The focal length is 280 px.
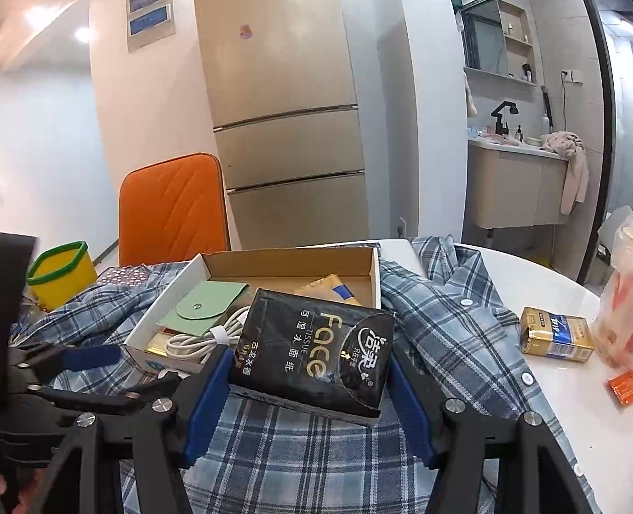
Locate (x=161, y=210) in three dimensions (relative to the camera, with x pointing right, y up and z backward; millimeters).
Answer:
(-338, 107, -548)

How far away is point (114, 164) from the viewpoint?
135.6 centimetres

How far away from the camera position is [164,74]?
1150mm

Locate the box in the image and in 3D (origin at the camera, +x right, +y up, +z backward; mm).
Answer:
(374, 274), at (60, -18, -288)

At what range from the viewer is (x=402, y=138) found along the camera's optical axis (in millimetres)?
1181

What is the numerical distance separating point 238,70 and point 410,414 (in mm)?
1051

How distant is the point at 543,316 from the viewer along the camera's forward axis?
215 mm

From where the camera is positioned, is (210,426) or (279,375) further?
(279,375)

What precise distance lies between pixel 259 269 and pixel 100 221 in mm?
3222

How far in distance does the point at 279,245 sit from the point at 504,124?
149.4 centimetres

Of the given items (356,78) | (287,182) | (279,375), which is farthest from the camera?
(356,78)

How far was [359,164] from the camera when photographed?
3.222ft

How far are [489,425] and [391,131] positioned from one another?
1.476 m

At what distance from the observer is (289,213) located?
105.6 centimetres

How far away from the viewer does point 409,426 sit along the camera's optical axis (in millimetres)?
76

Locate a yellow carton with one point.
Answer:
(554, 338)

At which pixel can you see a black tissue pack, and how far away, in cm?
[313, 342], 10.9 cm

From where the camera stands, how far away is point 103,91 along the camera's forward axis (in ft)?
3.689

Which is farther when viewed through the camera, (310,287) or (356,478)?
(310,287)

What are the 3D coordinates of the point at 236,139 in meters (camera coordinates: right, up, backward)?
(-0.282, 0.423, -0.918)
